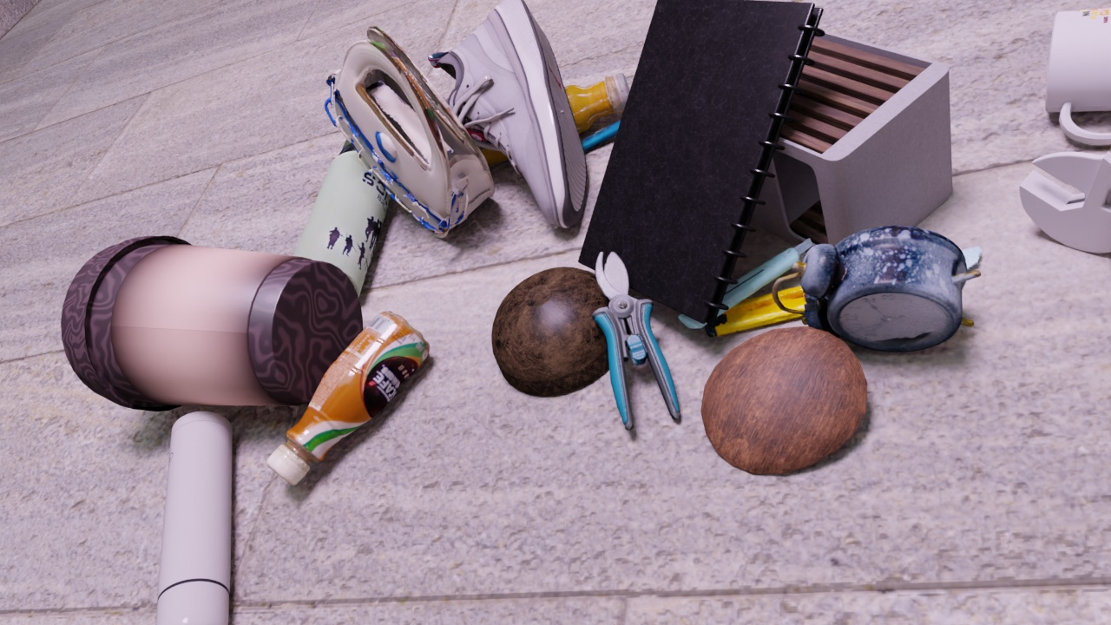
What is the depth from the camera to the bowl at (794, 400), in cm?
53.8
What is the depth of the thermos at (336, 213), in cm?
88.0
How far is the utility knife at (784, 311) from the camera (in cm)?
60.2
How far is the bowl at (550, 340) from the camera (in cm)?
66.4
